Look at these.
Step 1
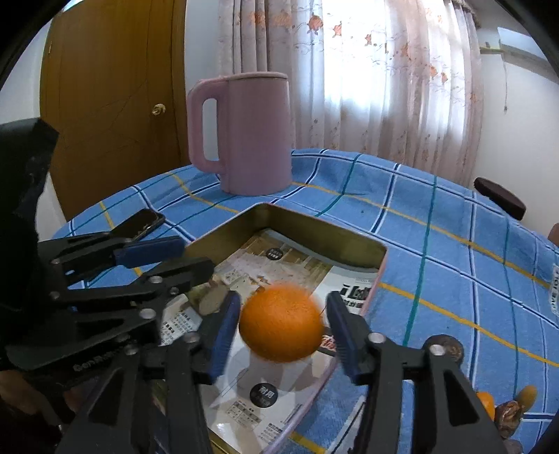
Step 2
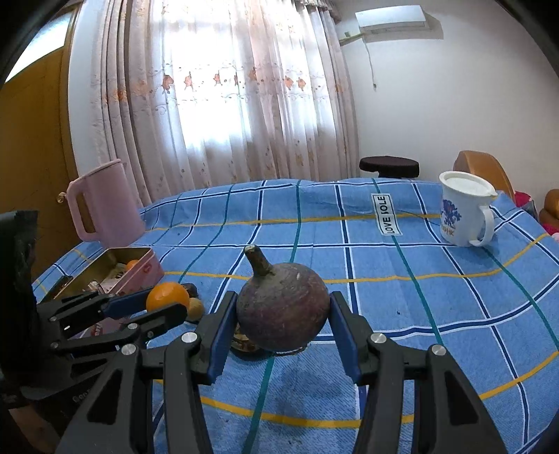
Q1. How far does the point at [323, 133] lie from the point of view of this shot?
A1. 1856mm.

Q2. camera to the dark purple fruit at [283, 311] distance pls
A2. 92mm.

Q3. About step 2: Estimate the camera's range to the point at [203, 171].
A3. 1176mm.

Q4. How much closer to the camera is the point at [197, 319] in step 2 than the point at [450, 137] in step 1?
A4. 1054mm.

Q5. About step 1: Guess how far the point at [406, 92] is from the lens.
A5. 883mm.

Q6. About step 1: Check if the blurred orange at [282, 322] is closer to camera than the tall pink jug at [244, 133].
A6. Yes.

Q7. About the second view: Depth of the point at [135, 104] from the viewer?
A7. 750mm.

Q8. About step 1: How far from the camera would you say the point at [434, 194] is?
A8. 282mm.

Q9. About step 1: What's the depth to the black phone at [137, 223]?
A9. 282mm.

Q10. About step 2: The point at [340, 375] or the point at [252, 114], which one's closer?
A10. The point at [340, 375].

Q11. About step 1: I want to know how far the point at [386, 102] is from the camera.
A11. 984mm.

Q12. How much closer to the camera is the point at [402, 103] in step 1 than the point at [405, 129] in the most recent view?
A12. 868mm.

